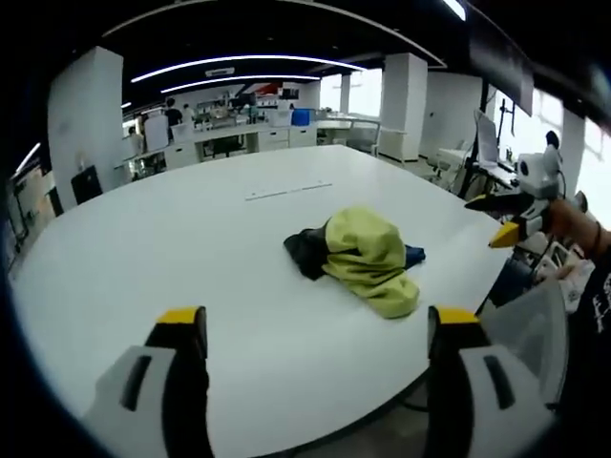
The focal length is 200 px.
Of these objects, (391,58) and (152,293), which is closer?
(152,293)

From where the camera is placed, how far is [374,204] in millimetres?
573

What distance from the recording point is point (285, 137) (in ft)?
7.893

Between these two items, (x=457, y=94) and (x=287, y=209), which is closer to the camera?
(x=287, y=209)

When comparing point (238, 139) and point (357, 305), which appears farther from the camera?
point (238, 139)

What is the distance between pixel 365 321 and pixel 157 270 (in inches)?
15.86

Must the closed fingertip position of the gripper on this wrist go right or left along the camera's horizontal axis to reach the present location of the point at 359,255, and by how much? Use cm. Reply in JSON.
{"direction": "right", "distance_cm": 7.3}

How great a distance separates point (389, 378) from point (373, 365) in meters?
0.028

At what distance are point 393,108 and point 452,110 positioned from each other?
1.575m

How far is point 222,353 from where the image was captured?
0.675 ft

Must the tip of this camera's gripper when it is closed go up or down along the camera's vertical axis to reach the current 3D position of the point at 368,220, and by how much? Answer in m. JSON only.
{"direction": "up", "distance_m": 0.056}

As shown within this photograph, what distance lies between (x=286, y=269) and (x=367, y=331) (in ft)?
0.572

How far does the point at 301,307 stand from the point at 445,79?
5.808 meters

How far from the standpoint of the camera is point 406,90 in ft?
11.024

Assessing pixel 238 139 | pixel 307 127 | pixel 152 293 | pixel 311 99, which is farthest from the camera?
pixel 311 99

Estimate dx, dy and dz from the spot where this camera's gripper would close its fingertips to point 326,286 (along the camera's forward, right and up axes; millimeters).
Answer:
(195, 21, -53)

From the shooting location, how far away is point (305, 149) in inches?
46.25

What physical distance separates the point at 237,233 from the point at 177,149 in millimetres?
2134

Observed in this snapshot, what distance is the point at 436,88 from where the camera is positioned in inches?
140.18

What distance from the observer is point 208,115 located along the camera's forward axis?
14.088 feet

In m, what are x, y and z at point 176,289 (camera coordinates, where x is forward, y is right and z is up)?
(0.283, -0.247, -0.117)

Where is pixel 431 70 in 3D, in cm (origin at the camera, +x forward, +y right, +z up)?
(342.5, 309.4, 405.2)

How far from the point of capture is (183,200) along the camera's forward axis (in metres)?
0.571

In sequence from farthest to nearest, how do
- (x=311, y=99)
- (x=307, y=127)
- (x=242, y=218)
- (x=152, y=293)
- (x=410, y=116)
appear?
1. (x=311, y=99)
2. (x=410, y=116)
3. (x=307, y=127)
4. (x=242, y=218)
5. (x=152, y=293)

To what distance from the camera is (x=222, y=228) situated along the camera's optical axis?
44.9 cm

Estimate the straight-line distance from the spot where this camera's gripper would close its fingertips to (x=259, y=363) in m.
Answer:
0.163

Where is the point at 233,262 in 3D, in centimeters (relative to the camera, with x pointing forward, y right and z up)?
(35.6, -15.4, -7.4)
